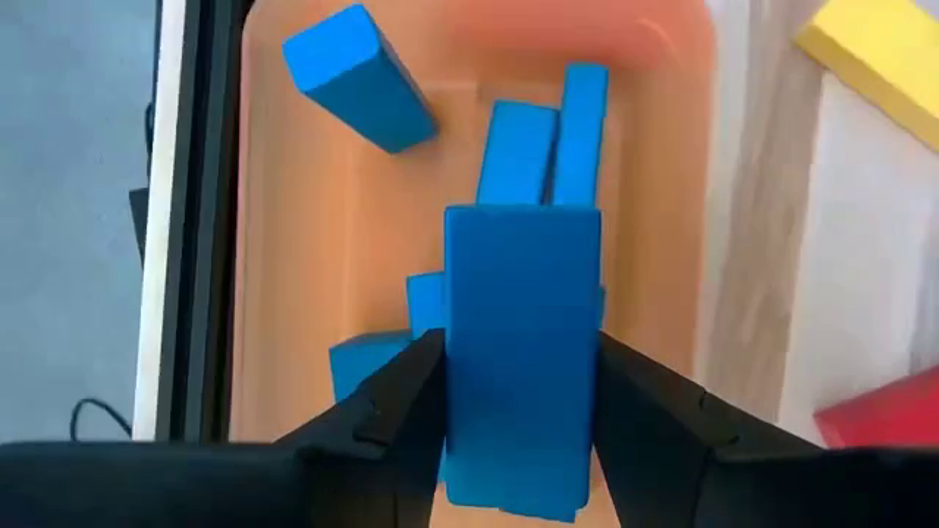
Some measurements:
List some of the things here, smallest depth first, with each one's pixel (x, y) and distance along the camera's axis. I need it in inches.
- yellow block: [886, 52]; 6.3 in
- red block: [905, 411]; 6.5 in
- orange plastic bin: [332, 226]; 7.8 in

